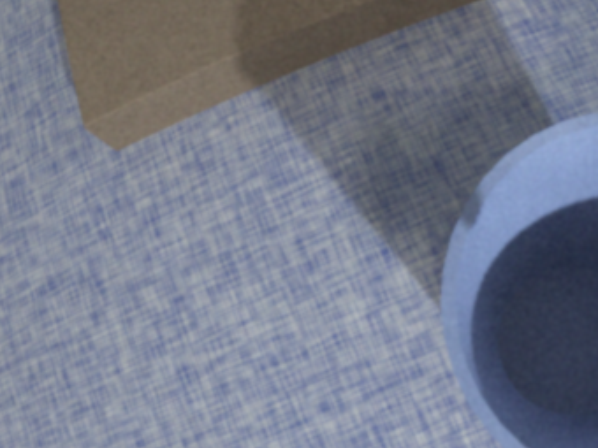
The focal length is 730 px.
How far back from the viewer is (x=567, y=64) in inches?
10.40

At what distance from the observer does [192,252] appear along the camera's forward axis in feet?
0.923

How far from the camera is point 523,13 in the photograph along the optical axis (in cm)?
27.3

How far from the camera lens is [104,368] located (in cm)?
27.9

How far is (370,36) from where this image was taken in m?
0.281

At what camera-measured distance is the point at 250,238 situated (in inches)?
10.91
